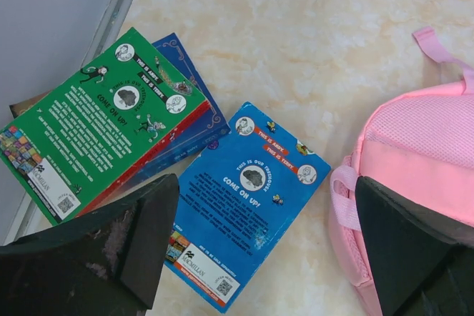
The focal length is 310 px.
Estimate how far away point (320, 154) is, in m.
0.39
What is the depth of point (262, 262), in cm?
32.6
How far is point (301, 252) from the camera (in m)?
0.35
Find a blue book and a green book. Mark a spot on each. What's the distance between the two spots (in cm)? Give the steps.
Blue book: pixel (242, 201), depth ≈ 34.1 cm
Green book: pixel (92, 123), depth ≈ 32.6 cm
Offset across the image ≈ 18.0 cm
Depth offset = 34.1 - 32.6 = 1.5 cm
Straight-line distance = sqrt(offset across the image^2 + depth offset^2) = sqrt(18.0^2 + 1.5^2) = 18.1 cm
